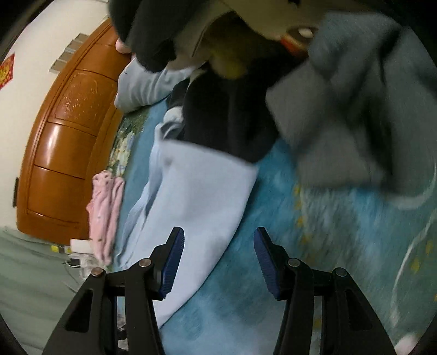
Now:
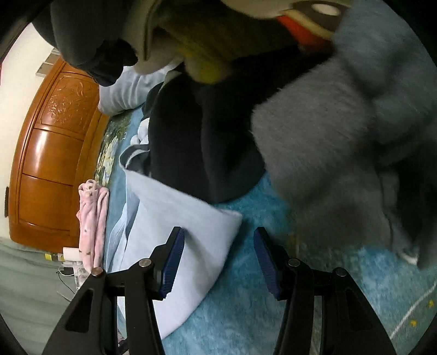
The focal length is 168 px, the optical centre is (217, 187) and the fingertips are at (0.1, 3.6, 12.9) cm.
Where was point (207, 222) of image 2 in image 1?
[231, 176]
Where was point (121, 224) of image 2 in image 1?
[141, 203]
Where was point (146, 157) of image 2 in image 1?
[180, 133]
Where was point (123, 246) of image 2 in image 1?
[140, 225]
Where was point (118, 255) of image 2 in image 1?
[134, 235]
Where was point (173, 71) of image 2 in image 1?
[199, 70]
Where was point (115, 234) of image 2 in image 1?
[133, 213]
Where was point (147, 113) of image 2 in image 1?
[174, 103]
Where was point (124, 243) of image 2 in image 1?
[141, 222]
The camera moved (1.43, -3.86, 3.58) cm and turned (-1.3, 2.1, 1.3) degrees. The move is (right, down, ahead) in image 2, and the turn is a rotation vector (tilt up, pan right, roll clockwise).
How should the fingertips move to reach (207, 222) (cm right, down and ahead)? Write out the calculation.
In image 1: (231, 176)
Lens distortion: small
With the camera's turn undone = (231, 176) rotated by (1.3, -2.1, -1.3) degrees = (225, 172)
Parallax in y = 172 - 222 = -50 px
Pixels from centre = 172 - 187 = -15 px
Depth = (focal length * move down - pixels from centre * move ahead) / parallax = (168 * (-3.86) - (-15) * 3.58) / (-50) = (-648.48 - (-53.7)) / (-50) = -594.78 / (-50) = 11.9 cm
Right of the camera = (x - centre x) * depth / focal length = (207 - 217) * 11.9 / 168 = -0.7 cm
Down from the camera = (y - centre y) * depth / focal length = (222 - 187) * 11.9 / 168 = 2.5 cm
Offset = (right, down, depth) - fingertips = (-0.7, 2.5, 11.9) - (0.1, 3.6, 12.9) = (-0.8, -1.1, -1.0) cm
Is that point where the fingertips would close? maybe
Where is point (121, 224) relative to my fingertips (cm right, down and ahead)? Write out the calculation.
In image 1: (141, 203)
Lens distortion: too large to triangulate
Estimated depth ~ 27.6 cm
Right of the camera ~ -18.1 cm
Down from the camera ~ 7.0 cm
Offset = (right, down, depth) - fingertips = (-18.1, 7.0, 27.6) - (0.1, 3.6, 12.9) = (-18.2, 3.4, 14.7) cm
Is that point where the fingertips would close? no
